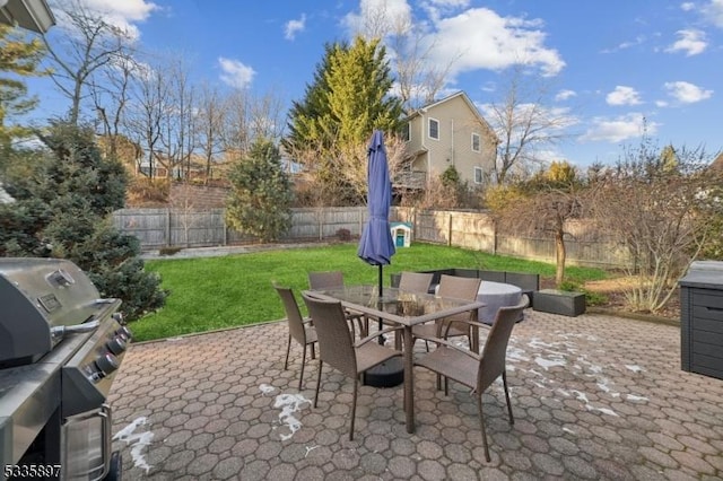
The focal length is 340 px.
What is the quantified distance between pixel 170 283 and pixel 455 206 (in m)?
13.2

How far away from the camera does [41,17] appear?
2846mm

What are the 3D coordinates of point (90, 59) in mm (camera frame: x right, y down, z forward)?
(-10469, -7016, 13234)

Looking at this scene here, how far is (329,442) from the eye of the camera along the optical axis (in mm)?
2551

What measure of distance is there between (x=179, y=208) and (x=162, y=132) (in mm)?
6916

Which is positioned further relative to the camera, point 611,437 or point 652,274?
point 652,274

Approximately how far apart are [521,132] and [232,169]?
16760 millimetres

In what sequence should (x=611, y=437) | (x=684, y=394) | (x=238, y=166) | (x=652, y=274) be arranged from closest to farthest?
1. (x=611, y=437)
2. (x=684, y=394)
3. (x=652, y=274)
4. (x=238, y=166)

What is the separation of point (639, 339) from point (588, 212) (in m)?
2.49

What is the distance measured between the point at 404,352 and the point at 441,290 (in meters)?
1.48

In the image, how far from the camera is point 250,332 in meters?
5.19

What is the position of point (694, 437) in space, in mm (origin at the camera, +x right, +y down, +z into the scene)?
(2493, 1477, 2562)

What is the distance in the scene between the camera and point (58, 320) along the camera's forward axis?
4.63 feet

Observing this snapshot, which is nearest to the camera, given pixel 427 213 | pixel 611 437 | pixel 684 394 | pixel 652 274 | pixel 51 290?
pixel 51 290

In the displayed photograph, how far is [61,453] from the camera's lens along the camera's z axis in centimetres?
107

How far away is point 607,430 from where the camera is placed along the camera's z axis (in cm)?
264

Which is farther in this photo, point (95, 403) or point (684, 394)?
point (684, 394)

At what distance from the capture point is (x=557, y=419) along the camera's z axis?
2.80 meters

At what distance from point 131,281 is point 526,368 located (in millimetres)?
5051

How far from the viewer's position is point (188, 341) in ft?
15.7

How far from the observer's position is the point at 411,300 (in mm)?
3592

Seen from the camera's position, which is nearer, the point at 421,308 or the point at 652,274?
the point at 421,308

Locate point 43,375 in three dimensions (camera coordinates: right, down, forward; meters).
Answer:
(-0.96, 0.41, 1.03)
